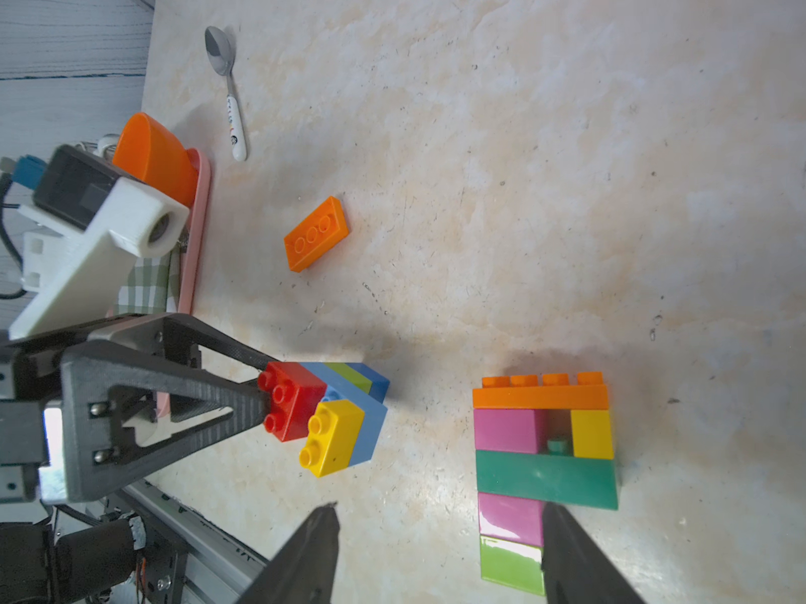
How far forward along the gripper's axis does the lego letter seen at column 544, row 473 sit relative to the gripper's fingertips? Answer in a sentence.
Along where the gripper points, the separation between its tips and the lego letter seen at column 544, row 473 is 4.4 centimetres.
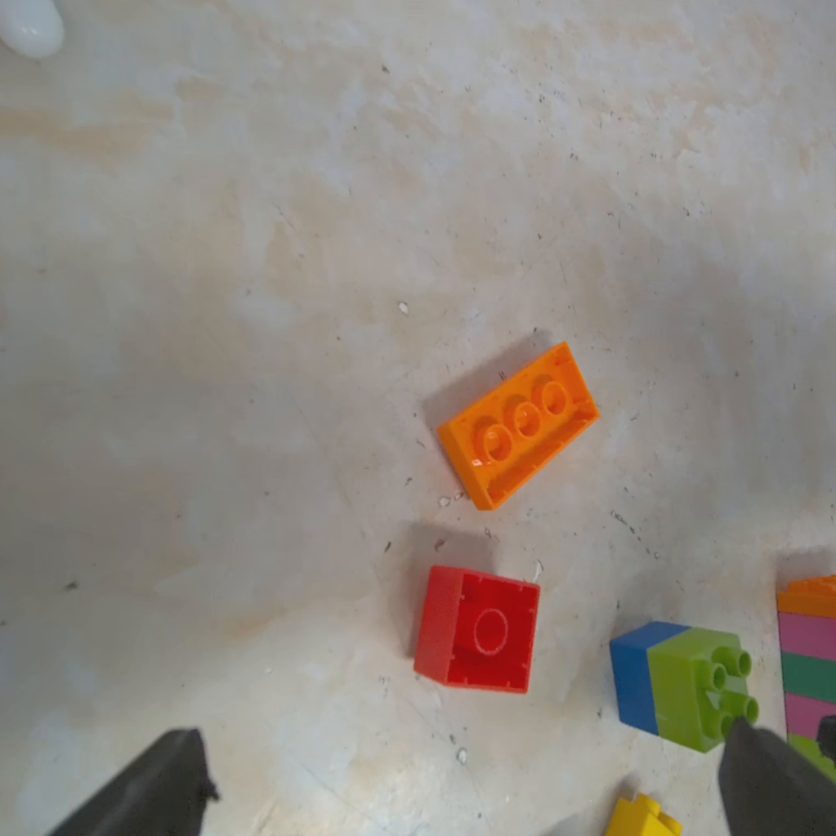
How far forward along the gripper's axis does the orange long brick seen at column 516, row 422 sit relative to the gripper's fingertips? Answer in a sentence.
Along where the gripper points, the separation between its tips and the orange long brick seen at column 516, row 422 is 11.1 centimetres.
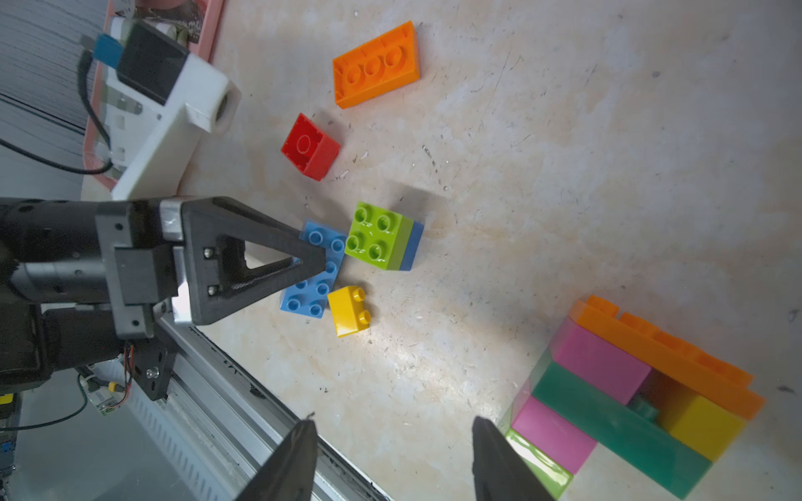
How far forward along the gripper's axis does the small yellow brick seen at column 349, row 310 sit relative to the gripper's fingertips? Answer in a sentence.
Along where the gripper points, the separation between its tips and the small yellow brick seen at column 349, row 310 is 10.1 centimetres.
